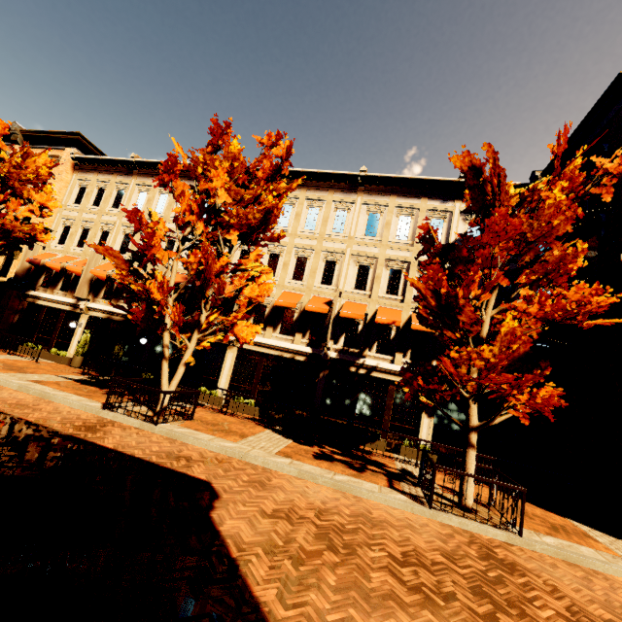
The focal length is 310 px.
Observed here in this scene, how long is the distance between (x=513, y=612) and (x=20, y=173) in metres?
21.0

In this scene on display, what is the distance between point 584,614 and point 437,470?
24.0 ft

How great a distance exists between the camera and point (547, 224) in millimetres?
7988

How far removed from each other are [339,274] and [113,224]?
15.2 meters

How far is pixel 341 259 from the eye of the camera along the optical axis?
16547 mm

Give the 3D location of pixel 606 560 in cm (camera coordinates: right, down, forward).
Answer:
(649, 547, 682)

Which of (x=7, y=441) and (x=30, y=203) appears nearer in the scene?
(x=7, y=441)

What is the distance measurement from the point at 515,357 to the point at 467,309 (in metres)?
1.83

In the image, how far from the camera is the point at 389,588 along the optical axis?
4406 millimetres

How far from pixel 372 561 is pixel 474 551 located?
262cm

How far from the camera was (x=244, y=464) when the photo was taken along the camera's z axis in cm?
823

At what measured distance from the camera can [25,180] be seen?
1417 centimetres

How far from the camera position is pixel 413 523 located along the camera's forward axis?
684 centimetres

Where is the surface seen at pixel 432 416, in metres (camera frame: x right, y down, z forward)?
(5.40, 4.66, 13.76)

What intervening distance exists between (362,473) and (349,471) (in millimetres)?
411

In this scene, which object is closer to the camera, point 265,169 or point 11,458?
point 11,458

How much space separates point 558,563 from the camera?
647 cm

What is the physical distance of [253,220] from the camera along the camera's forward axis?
1116 cm

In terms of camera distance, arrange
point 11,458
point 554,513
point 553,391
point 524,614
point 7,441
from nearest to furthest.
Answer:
point 524,614, point 11,458, point 7,441, point 553,391, point 554,513

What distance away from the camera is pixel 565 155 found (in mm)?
14383

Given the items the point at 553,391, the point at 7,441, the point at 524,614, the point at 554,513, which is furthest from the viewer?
the point at 554,513

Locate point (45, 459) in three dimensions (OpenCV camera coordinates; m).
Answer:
(-5.12, 2.85, 5.99)

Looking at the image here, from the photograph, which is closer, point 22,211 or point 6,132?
point 6,132
